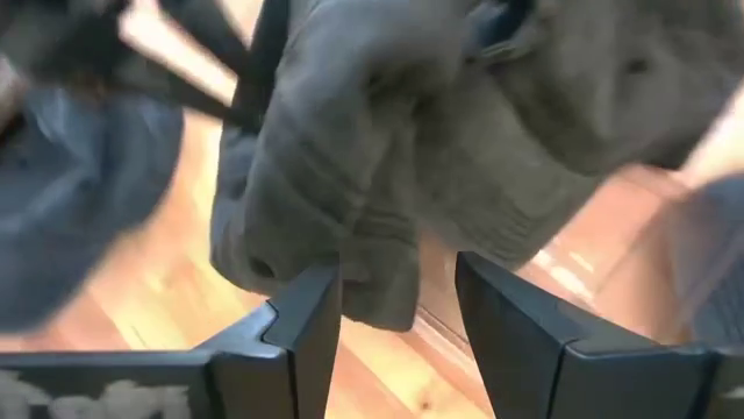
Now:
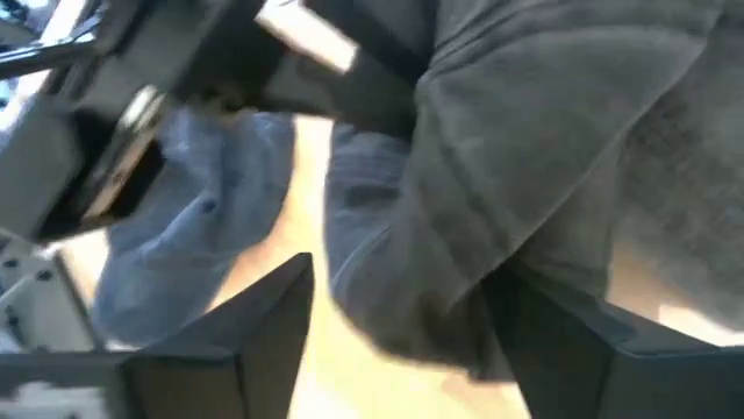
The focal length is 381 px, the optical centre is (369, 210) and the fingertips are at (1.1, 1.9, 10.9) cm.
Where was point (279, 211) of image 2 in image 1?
[161, 192]
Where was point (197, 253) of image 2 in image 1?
[70, 230]
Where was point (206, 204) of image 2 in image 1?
[84, 183]
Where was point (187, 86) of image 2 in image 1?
[51, 66]
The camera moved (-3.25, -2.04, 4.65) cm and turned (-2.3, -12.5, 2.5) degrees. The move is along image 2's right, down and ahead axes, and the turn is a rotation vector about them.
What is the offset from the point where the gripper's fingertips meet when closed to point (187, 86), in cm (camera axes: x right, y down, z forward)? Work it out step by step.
In image 1: (51, 66)
Lens distortion: small, but the shift is too small to rely on once the turn is undone
Depth by eye ≈ 9.0 cm
Right of the camera = (x − centre x) × depth ÷ focal length = (187 − 369) × 9.0 ÷ 381 = -4.3 cm
Down from the camera = (y − centre y) × depth ÷ focal length = (86 − 210) × 9.0 ÷ 381 = -2.9 cm
Offset = (right, down, depth) − fingertips = (-4.3, -2.9, 9.0) − (1.1, 1.9, 10.9) = (-5.4, -4.8, -1.9) cm
Would closing now pinch that exact spot? no
